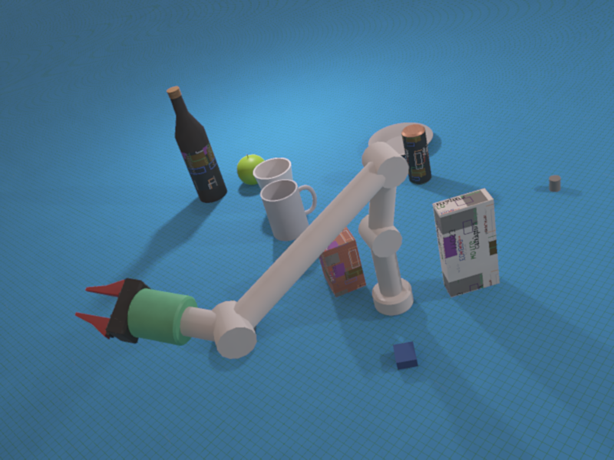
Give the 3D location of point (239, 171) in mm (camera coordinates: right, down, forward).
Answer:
(-173, -149, 1593)

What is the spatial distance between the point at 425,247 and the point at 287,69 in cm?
115.9

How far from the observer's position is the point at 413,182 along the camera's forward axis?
1.45 meters

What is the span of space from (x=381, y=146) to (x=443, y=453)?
469mm

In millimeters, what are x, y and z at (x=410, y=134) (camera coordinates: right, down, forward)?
(227, -210, 1376)

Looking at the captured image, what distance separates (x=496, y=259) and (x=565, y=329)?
0.535 ft

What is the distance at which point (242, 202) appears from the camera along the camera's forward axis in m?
1.57

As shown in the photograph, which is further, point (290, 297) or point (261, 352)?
point (290, 297)

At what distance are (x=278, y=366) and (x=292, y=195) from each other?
39.1cm

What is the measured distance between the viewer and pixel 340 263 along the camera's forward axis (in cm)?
117.1

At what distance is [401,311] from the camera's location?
44.51 inches

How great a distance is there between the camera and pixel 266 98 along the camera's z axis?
2.05 metres

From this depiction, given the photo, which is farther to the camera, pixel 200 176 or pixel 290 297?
pixel 200 176

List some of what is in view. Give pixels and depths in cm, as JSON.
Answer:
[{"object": "box", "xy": [467, 241], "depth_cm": 107.4}, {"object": "can", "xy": [417, 153], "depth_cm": 139.8}]

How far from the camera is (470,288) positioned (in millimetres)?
1137

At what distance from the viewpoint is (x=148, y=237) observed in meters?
1.54

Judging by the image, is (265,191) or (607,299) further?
(265,191)

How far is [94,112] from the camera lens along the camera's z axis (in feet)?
7.60
